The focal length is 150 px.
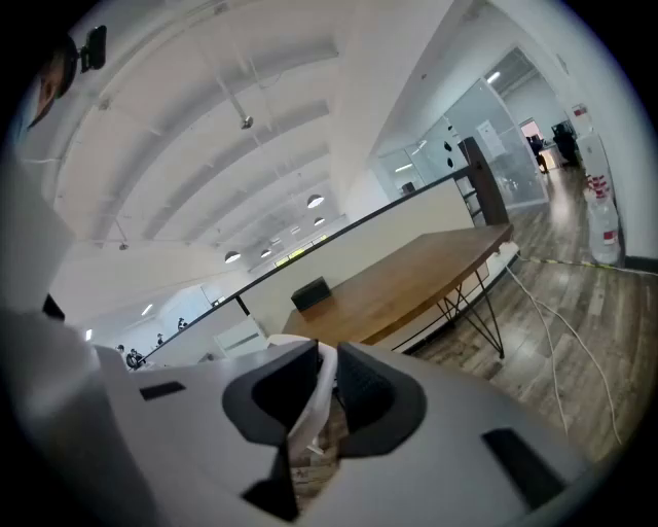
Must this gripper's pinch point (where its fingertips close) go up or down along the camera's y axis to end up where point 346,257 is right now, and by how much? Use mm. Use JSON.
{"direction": "up", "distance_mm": 90}

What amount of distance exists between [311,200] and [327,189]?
1506mm

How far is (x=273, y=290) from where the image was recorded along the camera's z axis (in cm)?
92.8

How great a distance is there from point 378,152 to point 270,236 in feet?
16.349

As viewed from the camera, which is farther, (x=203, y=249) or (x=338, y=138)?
(x=203, y=249)

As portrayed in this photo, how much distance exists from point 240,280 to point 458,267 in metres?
7.014

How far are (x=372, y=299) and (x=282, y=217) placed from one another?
580.4cm

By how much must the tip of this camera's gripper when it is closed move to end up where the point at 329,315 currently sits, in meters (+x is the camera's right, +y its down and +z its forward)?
(0.003, 0.150, 0.488)

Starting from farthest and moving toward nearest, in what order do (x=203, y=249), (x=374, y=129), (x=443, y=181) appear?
1. (x=203, y=249)
2. (x=374, y=129)
3. (x=443, y=181)

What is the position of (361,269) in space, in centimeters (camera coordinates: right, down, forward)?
(18.9, 3.2, 94.0)

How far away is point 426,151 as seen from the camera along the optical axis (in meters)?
3.165

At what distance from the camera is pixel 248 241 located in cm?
573.0

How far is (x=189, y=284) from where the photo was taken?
11.918ft

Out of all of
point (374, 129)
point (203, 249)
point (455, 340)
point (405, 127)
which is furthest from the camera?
point (203, 249)

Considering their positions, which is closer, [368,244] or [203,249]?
[368,244]

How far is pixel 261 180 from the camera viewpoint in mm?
3735

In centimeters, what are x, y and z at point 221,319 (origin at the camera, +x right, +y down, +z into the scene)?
(-76.6, 39.1, 92.7)

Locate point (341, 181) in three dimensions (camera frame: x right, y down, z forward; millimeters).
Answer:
(365, -2677, 4695)

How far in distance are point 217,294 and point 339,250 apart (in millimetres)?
5929

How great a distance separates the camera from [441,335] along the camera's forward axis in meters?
0.940

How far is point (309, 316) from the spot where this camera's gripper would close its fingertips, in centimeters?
62.2

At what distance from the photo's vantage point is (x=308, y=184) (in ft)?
16.103

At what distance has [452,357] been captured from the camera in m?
0.726

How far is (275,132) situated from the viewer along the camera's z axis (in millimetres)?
2616

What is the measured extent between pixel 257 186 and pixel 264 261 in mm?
3218

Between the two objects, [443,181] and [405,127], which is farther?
[405,127]

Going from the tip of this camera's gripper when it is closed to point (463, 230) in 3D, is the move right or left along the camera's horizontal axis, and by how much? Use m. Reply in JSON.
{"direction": "right", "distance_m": 0.635}
